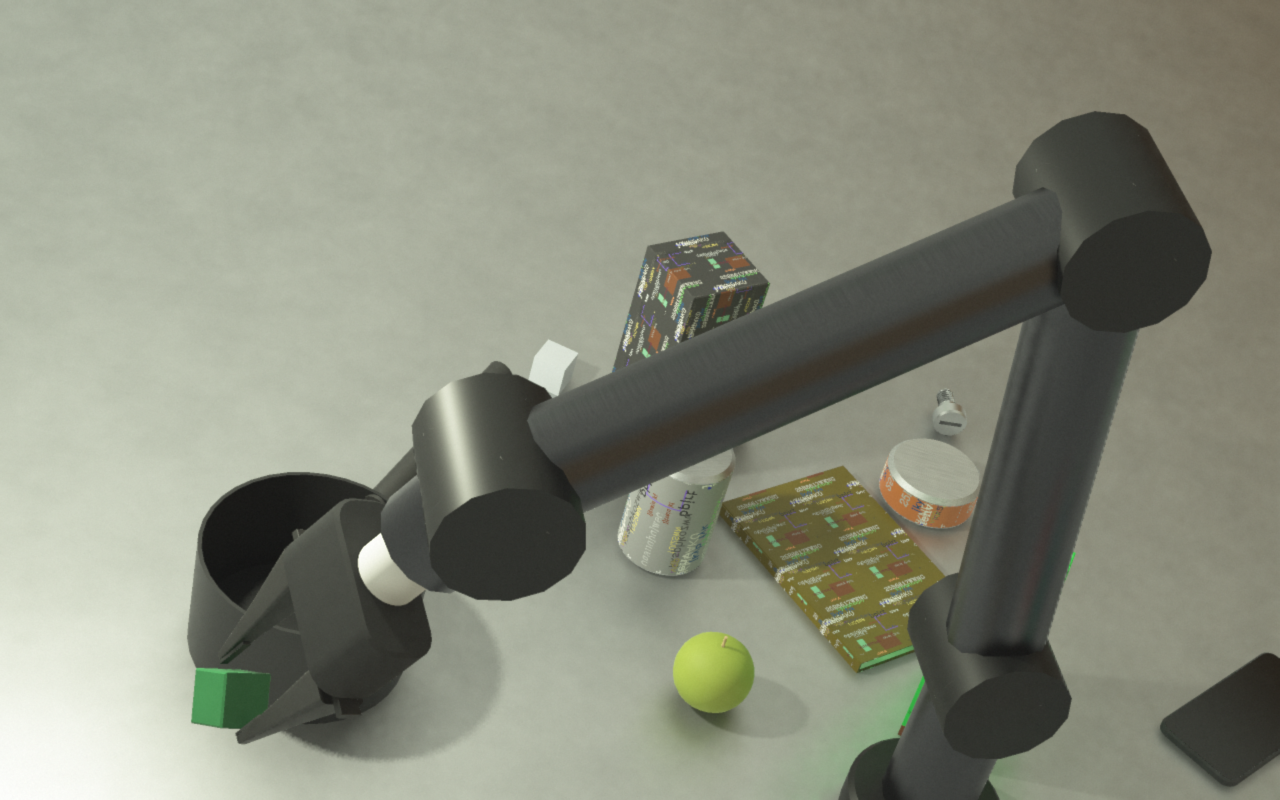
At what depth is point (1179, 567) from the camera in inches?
83.81

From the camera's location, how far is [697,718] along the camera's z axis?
1.86 metres

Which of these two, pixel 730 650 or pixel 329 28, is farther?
pixel 329 28

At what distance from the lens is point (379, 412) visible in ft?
6.72

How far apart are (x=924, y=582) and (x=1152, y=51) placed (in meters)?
1.05

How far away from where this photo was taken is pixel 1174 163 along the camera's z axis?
104.41 inches

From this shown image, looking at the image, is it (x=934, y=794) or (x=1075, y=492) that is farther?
(x=934, y=794)

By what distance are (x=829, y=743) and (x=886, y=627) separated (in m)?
0.14

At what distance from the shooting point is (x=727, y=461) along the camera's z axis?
1.93 m

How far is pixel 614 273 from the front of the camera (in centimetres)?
227.0

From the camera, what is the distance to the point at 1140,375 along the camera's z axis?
233.5cm

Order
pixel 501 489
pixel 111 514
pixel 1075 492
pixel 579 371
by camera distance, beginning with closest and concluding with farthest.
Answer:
1. pixel 501 489
2. pixel 1075 492
3. pixel 111 514
4. pixel 579 371

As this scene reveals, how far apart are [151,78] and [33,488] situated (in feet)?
1.94

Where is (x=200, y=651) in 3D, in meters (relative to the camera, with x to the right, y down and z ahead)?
(-0.320, 0.183, 1.771)

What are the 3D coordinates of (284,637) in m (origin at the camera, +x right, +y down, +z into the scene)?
(-0.250, 0.167, 1.707)

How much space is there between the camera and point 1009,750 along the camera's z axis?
170.4cm

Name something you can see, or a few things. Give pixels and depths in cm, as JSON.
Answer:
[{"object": "cube", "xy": [229, 697], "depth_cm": 158.1}, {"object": "can", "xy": [676, 517], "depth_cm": 192.7}]

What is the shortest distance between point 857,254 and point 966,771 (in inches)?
30.10
